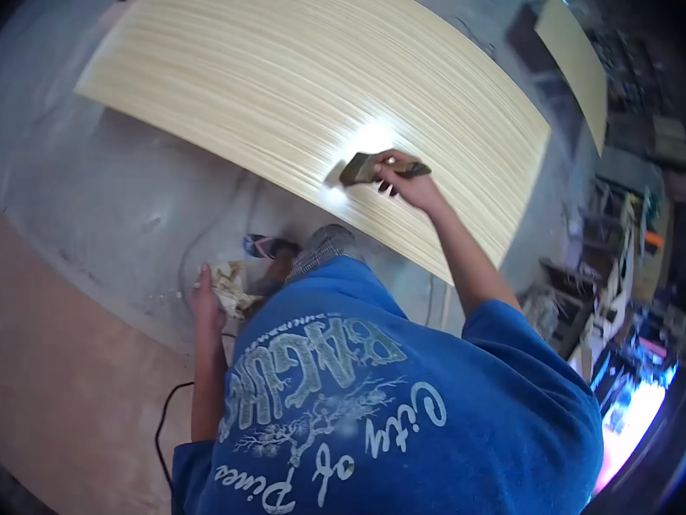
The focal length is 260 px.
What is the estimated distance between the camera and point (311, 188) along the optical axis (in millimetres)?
620

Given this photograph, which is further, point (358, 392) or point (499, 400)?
point (358, 392)

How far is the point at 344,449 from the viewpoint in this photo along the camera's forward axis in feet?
0.517

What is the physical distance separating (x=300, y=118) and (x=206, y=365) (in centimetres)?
57.9

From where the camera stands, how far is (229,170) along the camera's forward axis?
1.255 meters

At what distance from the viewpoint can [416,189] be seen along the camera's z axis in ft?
1.359

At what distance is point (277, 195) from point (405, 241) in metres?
0.817

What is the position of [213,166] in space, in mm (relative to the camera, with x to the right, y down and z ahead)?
(-701, -495, 1242)

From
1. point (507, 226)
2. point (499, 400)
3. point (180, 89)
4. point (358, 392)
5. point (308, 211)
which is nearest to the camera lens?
point (499, 400)

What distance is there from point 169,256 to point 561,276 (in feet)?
9.625

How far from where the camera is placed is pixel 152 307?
3.838ft

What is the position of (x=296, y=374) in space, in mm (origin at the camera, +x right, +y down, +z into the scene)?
(-46, 116, 241)

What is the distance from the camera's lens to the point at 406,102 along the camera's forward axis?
60.7 cm

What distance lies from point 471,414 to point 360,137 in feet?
2.030

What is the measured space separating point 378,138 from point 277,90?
0.935 ft

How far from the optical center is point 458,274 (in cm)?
39.0

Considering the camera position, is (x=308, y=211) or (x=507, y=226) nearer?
(x=507, y=226)

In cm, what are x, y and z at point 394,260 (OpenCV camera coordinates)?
(30.0, 1.7, 150.5)

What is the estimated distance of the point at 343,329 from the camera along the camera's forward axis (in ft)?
0.955

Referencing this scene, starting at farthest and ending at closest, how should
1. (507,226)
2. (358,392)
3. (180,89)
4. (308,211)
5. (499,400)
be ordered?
(308,211) > (507,226) > (180,89) > (358,392) > (499,400)

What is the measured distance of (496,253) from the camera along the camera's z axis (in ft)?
2.579

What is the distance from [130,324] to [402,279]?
1678mm
